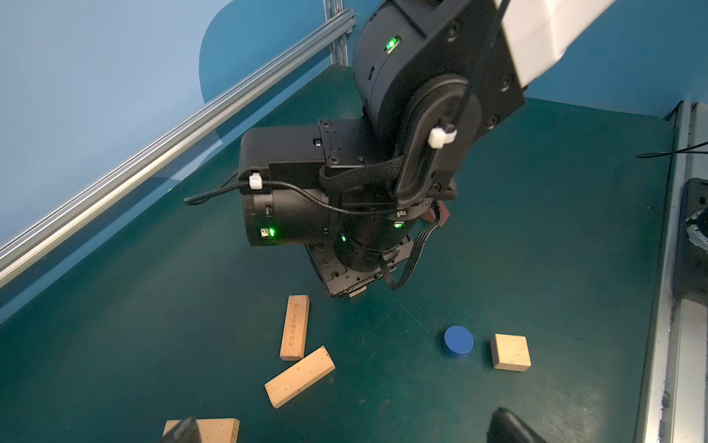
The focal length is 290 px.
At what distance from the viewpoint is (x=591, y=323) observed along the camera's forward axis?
32.1cm

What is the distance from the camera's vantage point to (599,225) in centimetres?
40.9

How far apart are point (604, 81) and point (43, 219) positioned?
0.945 meters

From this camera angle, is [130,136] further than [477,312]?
Yes

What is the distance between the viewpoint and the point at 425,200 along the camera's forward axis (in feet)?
0.604

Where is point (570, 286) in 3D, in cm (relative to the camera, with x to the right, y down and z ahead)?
(26.1, 7.5, 35.2)

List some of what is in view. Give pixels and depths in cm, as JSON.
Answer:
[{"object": "wood blocks", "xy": [299, 376], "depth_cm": 29.3}]

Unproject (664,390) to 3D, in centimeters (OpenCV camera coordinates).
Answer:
(30.1, 15.2, 27.2)

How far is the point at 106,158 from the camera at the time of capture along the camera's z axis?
0.460 m

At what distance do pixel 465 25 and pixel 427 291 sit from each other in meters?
0.285

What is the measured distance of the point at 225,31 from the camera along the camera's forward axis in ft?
1.900

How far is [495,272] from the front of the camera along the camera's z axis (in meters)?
0.372

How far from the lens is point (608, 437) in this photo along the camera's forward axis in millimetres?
251

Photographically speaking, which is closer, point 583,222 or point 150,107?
point 583,222

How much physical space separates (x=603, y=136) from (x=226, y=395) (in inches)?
27.10

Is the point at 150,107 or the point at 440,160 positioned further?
the point at 150,107

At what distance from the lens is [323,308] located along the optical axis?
359mm

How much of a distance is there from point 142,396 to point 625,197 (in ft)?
2.242
